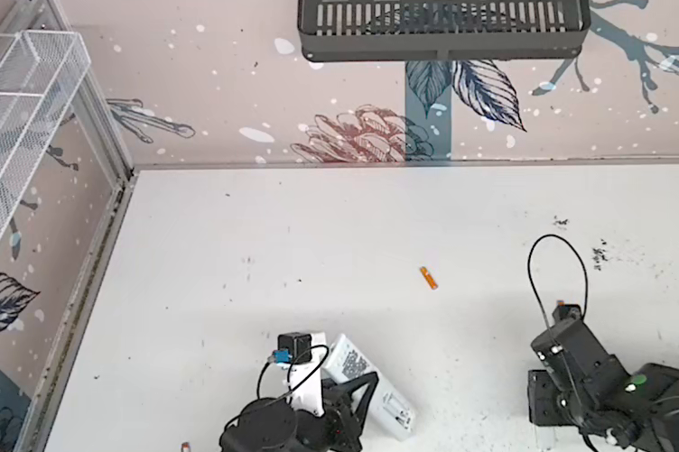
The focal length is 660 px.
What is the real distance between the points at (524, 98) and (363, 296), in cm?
46.7
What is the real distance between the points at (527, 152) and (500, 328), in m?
0.413
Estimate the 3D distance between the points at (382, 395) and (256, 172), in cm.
62.4
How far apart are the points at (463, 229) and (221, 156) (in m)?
0.506
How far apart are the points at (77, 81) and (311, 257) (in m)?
0.442
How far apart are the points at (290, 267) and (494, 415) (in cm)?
41.7
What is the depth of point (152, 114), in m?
1.216
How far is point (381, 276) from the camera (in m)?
1.087
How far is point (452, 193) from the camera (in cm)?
121.8
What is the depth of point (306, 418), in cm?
72.7
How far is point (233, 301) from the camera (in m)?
1.066
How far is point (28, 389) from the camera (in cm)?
100.3
